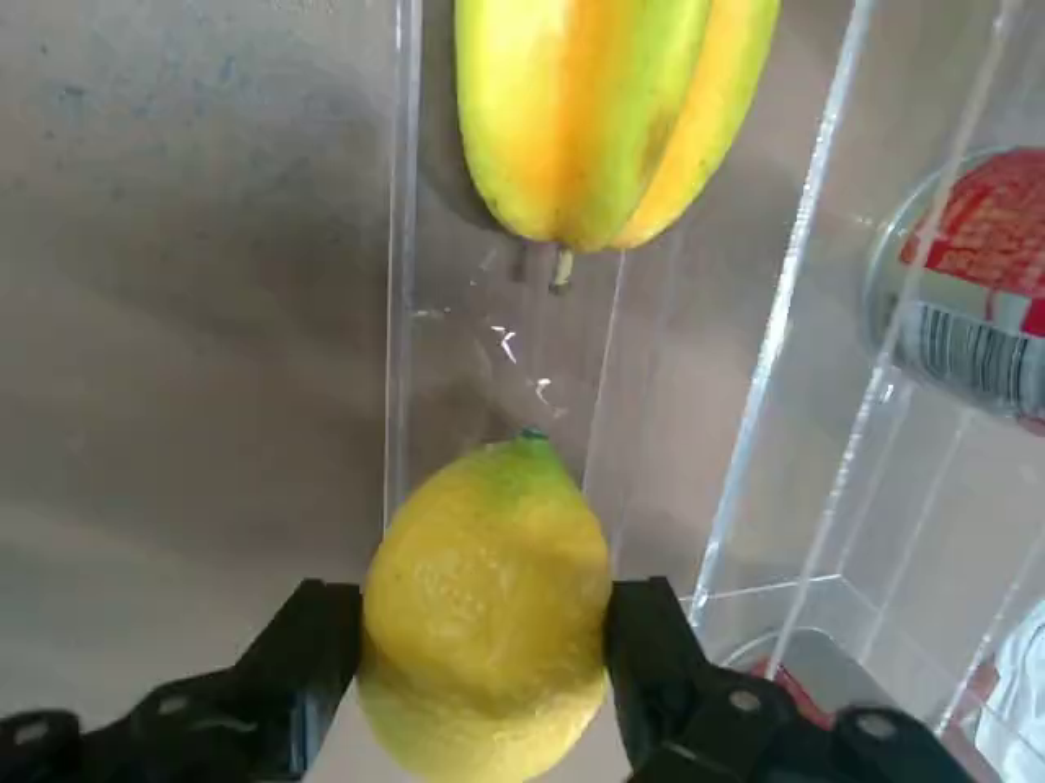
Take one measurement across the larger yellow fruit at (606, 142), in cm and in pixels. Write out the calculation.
Actual size ≈ 6.2 cm
Edges: (464, 142), (732, 142)
Size in pixels = 732 − 464 = 268 px
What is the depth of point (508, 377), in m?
0.209
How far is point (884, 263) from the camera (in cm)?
13.2
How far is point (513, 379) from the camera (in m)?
0.210
